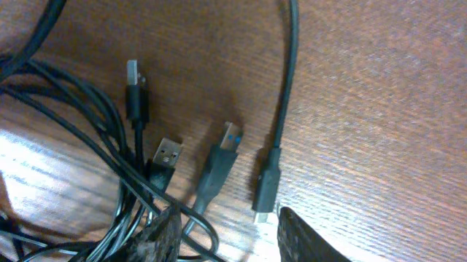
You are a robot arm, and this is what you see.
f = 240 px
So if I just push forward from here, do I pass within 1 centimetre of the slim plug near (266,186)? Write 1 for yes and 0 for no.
0
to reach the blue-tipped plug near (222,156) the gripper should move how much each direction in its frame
Left by 0.4 centimetres, then up by 0.9 centimetres, then forward by 3.2 centimetres
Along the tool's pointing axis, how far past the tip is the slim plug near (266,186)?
3.0 centimetres
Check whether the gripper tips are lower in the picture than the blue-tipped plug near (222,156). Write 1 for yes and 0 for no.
1
